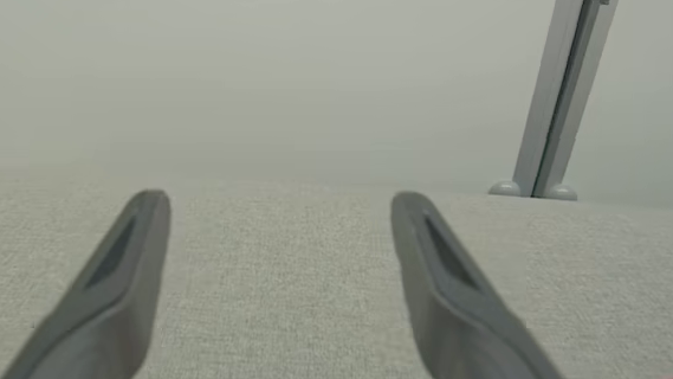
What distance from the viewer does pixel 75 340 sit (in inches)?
2.75

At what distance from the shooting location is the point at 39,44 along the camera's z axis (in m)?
0.719

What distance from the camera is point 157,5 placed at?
690 mm

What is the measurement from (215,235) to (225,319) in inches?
3.44

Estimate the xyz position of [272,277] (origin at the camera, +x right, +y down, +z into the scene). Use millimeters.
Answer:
(-38, 51, 341)

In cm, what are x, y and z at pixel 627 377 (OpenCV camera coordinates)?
(13.8, 8.9, 28.7)

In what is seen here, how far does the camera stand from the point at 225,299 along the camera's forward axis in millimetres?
320

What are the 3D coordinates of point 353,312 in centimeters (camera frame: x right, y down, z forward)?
(0.9, 6.6, 31.7)

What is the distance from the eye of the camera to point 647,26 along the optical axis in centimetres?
68.7

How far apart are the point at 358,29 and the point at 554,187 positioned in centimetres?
33.5

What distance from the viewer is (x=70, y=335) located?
7.0 centimetres

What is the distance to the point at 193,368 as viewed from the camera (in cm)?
27.2

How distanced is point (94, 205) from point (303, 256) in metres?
0.166

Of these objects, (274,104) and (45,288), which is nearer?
(45,288)

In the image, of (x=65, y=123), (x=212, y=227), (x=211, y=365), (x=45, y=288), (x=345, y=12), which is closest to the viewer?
(x=211, y=365)

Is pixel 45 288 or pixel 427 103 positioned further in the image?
pixel 427 103

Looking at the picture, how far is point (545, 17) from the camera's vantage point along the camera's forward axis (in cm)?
68.4

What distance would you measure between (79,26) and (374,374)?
622mm

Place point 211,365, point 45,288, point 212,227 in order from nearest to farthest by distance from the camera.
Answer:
point 211,365
point 45,288
point 212,227

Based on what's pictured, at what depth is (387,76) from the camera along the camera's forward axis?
0.723 metres

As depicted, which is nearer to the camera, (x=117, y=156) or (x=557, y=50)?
(x=557, y=50)

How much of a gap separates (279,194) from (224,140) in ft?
1.174

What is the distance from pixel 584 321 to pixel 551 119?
48.3 centimetres
